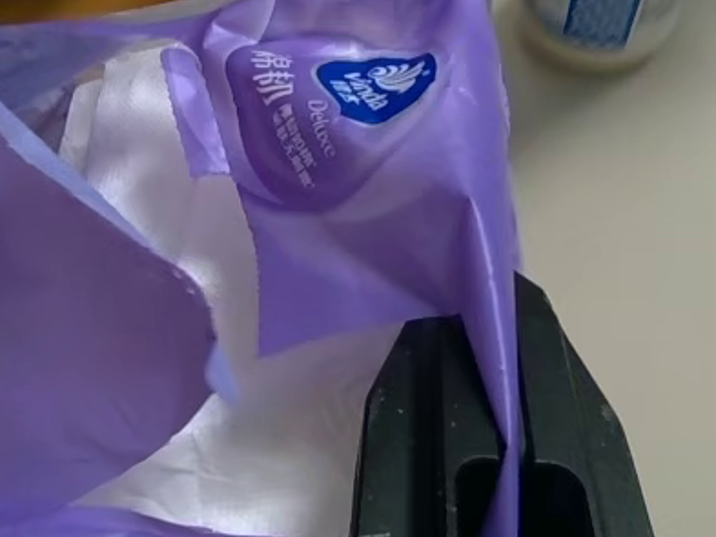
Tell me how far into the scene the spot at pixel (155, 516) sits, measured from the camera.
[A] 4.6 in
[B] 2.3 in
[A] 4.6 in
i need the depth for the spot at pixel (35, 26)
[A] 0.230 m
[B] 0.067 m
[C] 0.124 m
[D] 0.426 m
[C] 0.124 m
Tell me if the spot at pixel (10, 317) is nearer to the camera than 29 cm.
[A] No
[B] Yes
[B] Yes
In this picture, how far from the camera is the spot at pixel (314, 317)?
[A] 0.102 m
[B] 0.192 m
[A] 0.102 m
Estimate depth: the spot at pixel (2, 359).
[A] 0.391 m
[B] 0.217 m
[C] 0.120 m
[C] 0.120 m
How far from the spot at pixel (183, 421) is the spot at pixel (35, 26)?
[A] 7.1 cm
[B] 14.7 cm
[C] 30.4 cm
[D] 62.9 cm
[A] 7.1 cm
